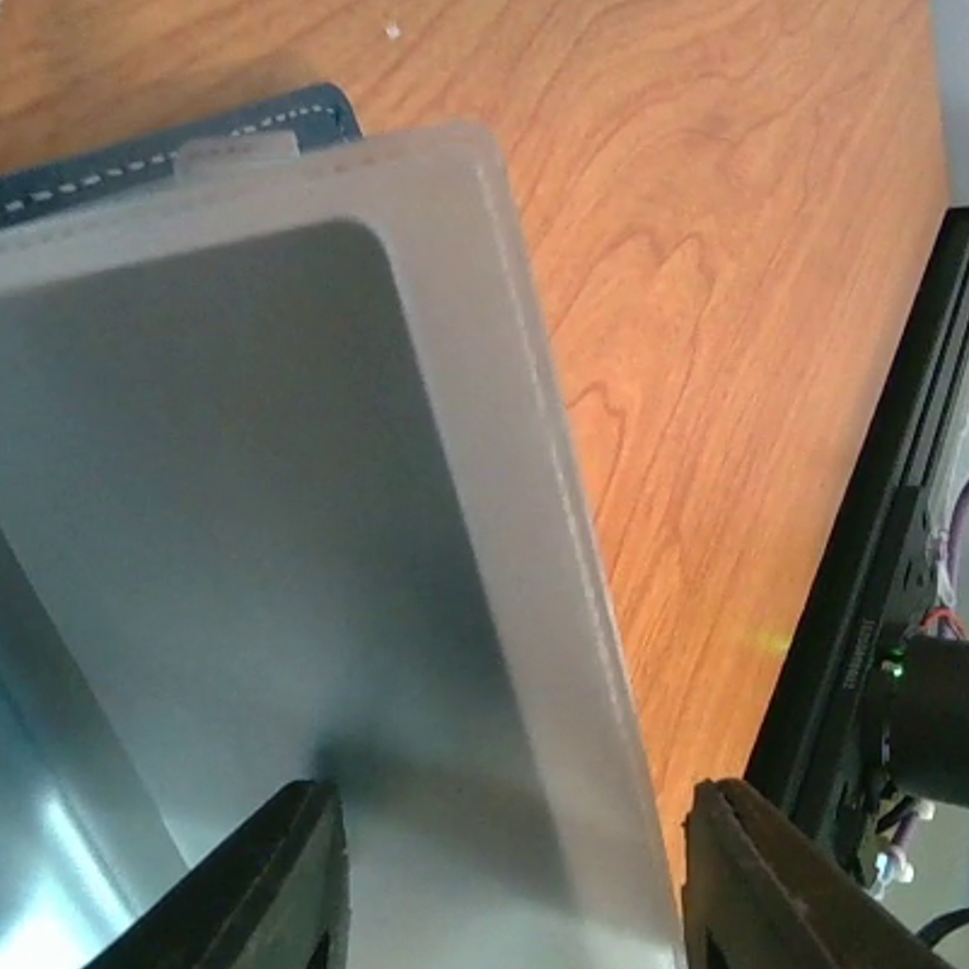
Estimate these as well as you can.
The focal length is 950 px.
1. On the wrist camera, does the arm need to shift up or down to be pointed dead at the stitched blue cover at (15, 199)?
Up.
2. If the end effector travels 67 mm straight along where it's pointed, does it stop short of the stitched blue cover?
No.
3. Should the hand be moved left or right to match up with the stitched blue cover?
Left.
